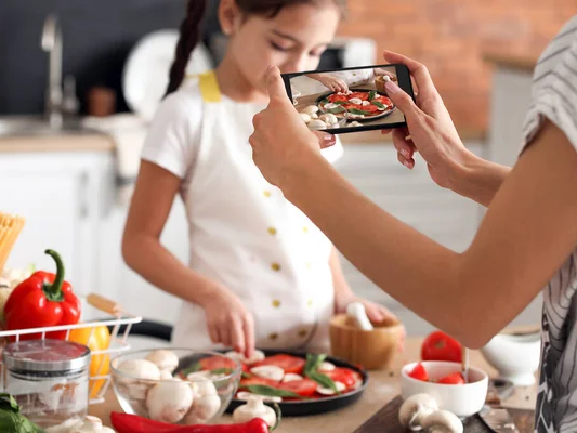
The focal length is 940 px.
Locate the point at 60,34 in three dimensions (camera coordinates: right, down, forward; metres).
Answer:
(-0.96, -0.76, 3.94)

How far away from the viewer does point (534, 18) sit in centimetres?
439

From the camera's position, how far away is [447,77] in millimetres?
4308

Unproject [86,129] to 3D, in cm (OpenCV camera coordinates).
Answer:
(-79, -34, 367)

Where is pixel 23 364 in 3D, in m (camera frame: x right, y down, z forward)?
(-0.33, 0.19, 1.19)

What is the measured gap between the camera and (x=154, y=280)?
169cm

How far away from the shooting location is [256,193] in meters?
1.75

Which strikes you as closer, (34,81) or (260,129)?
(260,129)

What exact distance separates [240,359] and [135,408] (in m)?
0.30

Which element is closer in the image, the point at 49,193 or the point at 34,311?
the point at 34,311

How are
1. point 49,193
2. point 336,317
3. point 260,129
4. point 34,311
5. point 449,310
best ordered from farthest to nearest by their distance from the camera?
1. point 49,193
2. point 336,317
3. point 34,311
4. point 260,129
5. point 449,310

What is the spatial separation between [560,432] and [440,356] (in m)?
0.61

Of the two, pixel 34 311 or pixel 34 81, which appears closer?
pixel 34 311

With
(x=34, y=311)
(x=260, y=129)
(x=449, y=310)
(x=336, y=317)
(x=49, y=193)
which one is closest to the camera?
(x=449, y=310)

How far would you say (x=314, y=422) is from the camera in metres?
1.33

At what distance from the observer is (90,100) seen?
388cm

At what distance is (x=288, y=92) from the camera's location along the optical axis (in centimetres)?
109

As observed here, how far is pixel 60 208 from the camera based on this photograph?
339cm

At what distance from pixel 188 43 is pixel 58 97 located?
223cm

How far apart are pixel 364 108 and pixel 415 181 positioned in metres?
2.67

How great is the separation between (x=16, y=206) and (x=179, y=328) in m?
1.74

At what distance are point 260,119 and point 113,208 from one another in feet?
8.21

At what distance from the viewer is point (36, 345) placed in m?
1.24
